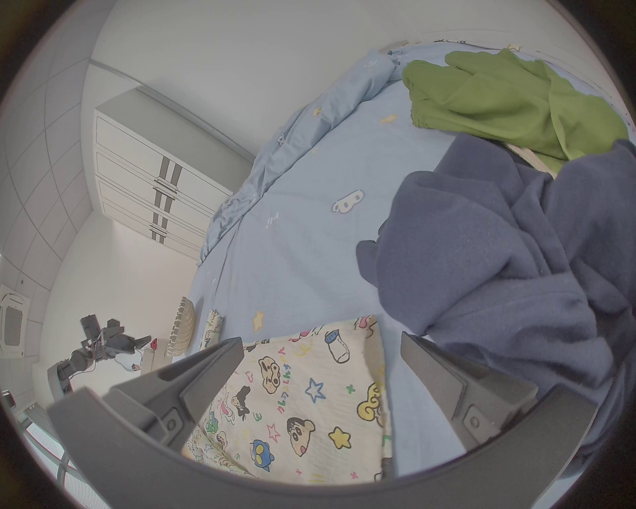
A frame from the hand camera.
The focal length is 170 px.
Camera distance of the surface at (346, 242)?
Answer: 20.5 centimetres.
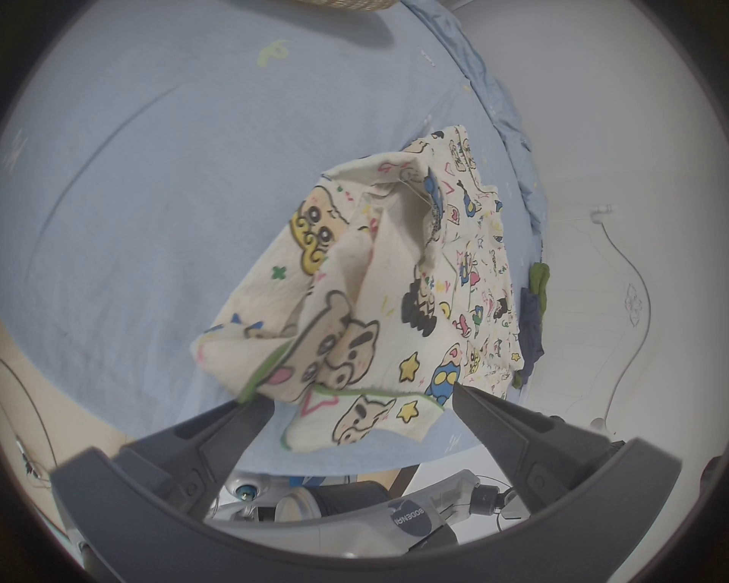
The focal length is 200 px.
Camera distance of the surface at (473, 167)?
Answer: 26.9 centimetres.
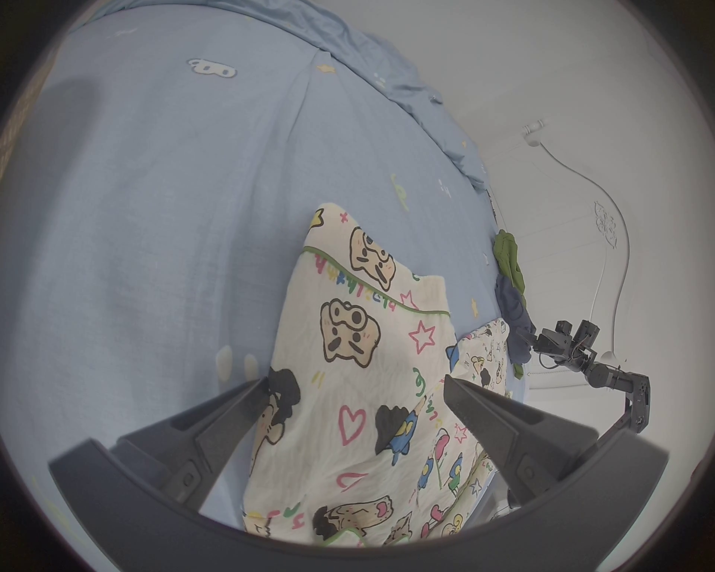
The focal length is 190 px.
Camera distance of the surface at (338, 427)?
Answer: 9.3 centimetres.
